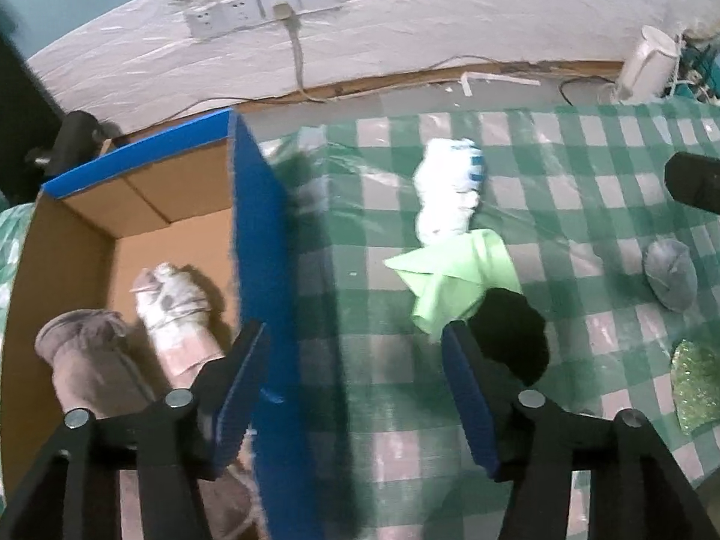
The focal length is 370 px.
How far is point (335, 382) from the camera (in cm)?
24.0
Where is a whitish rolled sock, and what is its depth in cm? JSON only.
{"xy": [173, 307], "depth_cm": 24.9}
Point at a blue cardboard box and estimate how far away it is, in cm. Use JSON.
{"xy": [260, 259], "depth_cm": 21.7}
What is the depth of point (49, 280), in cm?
24.9
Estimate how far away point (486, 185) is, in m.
0.313
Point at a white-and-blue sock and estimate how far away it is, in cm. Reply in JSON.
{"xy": [449, 193], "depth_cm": 26.8}
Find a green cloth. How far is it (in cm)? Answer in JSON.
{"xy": [452, 277], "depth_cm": 23.8}
